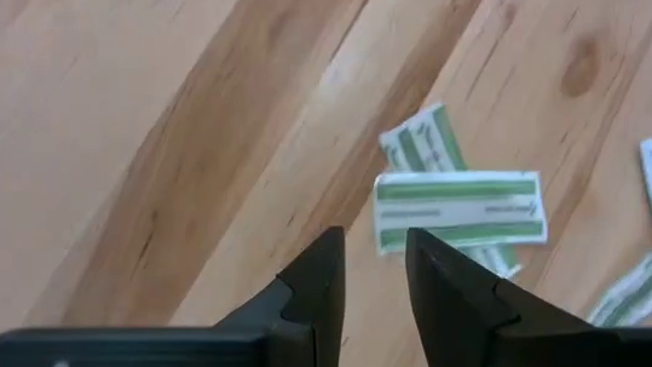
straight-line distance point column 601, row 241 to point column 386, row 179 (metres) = 0.12
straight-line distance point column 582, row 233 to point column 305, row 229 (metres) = 0.14
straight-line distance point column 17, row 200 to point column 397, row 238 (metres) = 0.14
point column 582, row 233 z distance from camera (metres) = 0.19
